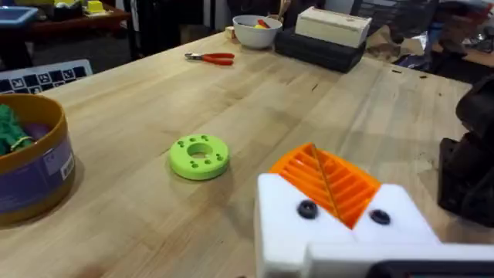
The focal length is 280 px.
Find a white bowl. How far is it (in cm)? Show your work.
Pixel: (256, 31)
Edge pixels: (235, 30), (275, 33)
Size in pixels = sqrt((275 - 235)^2 + (33 - 30)^2) = 40 px
Actual size: about 12.3 cm
Distance from the camera = focal length * actual size / size in pixels = 280 * 12.3 / 40 = 86.1 cm
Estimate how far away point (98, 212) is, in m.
0.340
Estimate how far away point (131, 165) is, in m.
0.410
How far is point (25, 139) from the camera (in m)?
0.315
